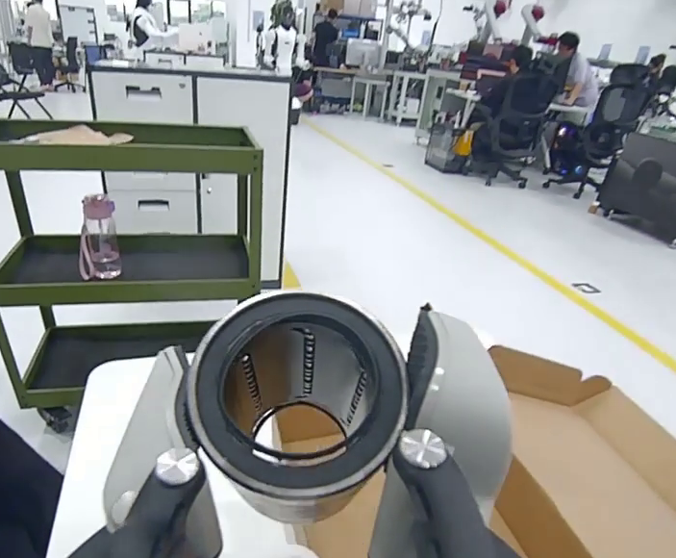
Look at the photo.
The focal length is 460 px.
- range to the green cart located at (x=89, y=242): 1.21 m
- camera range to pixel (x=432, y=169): 4.42 m
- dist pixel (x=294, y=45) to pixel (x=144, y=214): 4.55 m
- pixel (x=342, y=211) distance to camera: 3.15 m
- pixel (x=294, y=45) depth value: 5.73 m
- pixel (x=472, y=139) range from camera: 4.25 m
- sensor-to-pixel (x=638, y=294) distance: 2.30 m
